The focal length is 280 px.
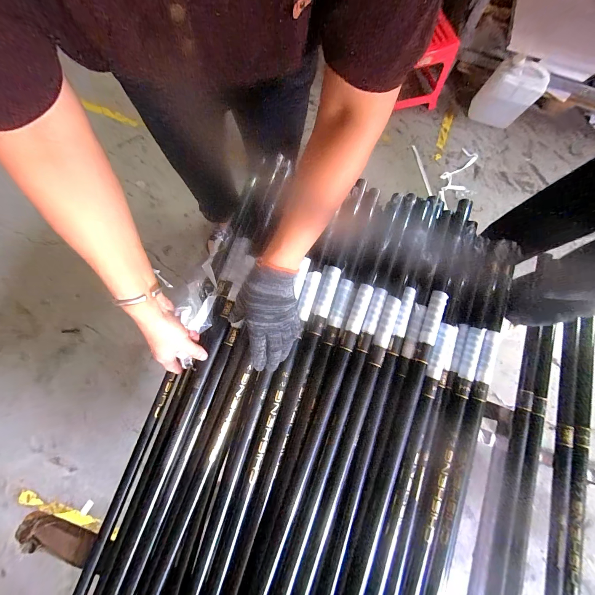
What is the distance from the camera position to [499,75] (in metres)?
1.189

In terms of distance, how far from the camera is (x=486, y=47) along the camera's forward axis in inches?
47.72

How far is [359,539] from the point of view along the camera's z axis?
0.408m

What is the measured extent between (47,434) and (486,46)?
91.00 inches

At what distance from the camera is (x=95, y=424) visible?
38.67 inches

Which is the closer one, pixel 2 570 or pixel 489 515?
pixel 489 515

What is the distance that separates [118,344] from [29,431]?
1.289ft

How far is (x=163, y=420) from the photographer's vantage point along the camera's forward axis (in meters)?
0.486

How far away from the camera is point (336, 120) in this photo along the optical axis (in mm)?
306

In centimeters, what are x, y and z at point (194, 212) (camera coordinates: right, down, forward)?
(-43.1, -35.4, 116.4)

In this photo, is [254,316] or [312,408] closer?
[254,316]

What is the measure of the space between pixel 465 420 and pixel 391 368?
162mm

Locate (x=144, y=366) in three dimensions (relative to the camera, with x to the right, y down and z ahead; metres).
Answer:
(-0.563, 0.254, 1.028)

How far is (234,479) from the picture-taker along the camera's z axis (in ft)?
1.405

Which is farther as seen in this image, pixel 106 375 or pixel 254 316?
pixel 106 375

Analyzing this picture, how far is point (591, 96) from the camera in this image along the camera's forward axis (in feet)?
4.222

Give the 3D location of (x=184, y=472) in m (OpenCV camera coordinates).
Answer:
(-0.179, 0.277, 0.444)

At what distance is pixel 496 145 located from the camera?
53.28 inches

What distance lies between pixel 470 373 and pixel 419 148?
46.98 inches

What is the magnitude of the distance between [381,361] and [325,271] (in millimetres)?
181

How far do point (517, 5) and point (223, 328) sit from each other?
1.734 m

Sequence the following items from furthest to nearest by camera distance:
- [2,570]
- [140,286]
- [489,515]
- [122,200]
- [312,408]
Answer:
[2,570], [489,515], [312,408], [140,286], [122,200]

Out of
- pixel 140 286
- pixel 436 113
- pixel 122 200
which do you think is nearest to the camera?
pixel 122 200
